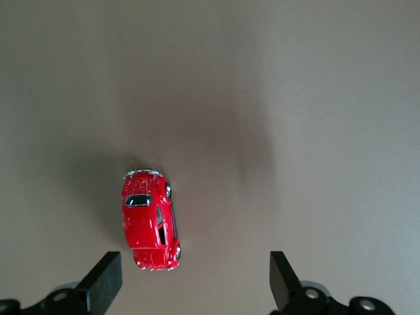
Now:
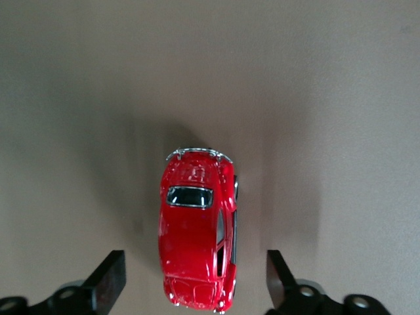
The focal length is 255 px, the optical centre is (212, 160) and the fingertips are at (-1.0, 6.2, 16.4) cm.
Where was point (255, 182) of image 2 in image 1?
[180, 185]
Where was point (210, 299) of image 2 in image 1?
[163, 261]
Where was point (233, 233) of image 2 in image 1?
[171, 218]
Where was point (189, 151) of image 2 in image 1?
[137, 172]
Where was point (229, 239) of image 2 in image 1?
[167, 221]
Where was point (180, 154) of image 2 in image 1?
[131, 175]
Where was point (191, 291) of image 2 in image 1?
[149, 257]
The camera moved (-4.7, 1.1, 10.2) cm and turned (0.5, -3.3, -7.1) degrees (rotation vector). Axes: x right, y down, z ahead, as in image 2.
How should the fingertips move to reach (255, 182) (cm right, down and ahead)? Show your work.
In image 1: (180, 185)
Lens distortion: small
Corrected for the turn = (180, 185) rotated by (-0.5, 3.3, 7.1) degrees = (192, 184)
Disparity in x = 192 - 255 = -63 px
Pixels from centre = 192 - 212 = -20 px
Depth = (focal length * move right - pixels from centre * move ahead) / disparity = (255 * (-4.7) - (-20) * 10.2) / (-63) = (-1198.5 - (-204)) / (-63) = -994.5 / (-63) = 15.8 cm
Right of the camera = (x - centre x) * depth / focal length = (255 - 212) * 15.8 / 255 = 2.7 cm
Down from the camera = (y - centre y) * depth / focal length = (182 - 160) * 15.8 / 255 = 1.4 cm
Offset = (right, down, depth) - fingertips = (2.7, 1.4, 15.8) - (-1.0, 6.2, 16.4) = (3.7, -4.8, -0.6) cm
Between the fingers? no
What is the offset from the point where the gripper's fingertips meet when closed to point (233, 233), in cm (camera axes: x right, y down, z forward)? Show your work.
In image 1: (171, 218)
Lens distortion: small
Corrected for the turn = (171, 218) rotated by (-0.5, 3.3, 7.1) degrees = (179, 215)
Disparity in x = 179 - 233 = -54 px
Pixels from centre = 179 - 212 = -33 px
Depth = (focal length * move right - pixels from centre * move ahead) / disparity = (255 * (-4.7) - (-33) * 10.2) / (-54) = (-1198.5 - (-336.6)) / (-54) = -861.9 / (-54) = 16.0 cm
Right of the camera = (x - centre x) * depth / focal length = (233 - 212) * 16.0 / 255 = 1.3 cm
Down from the camera = (y - centre y) * depth / focal length = (233 - 160) * 16.0 / 255 = 4.6 cm
Offset = (right, down, depth) - fingertips = (1.3, 4.6, 16.0) - (-1.0, 6.2, 16.4) = (2.3, -1.6, -0.4) cm
Between the fingers? maybe
